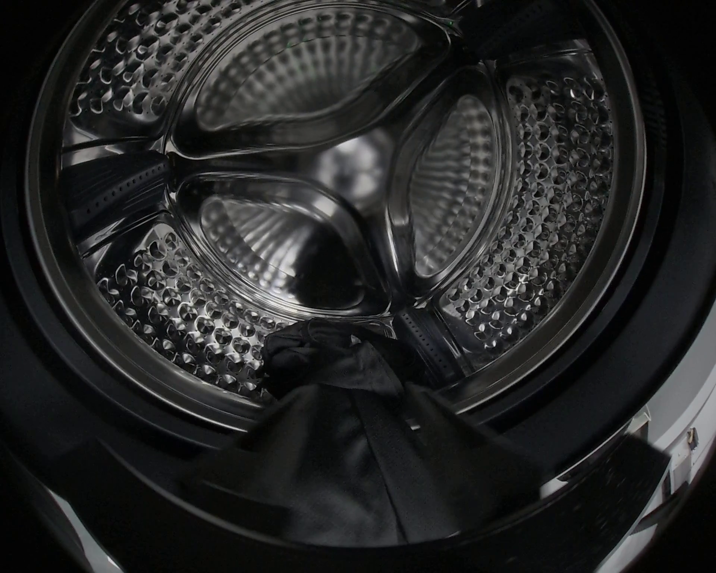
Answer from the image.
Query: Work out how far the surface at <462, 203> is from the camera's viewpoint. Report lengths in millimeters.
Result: Roughly 278mm.
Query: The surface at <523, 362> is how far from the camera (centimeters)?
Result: Close to 11.7cm.
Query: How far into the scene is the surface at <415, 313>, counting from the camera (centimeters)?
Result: About 31.3cm.
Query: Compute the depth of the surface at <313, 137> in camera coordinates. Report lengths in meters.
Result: I'd estimate 0.175m.
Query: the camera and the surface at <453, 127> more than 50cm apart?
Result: no
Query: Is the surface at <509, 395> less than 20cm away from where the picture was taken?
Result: yes
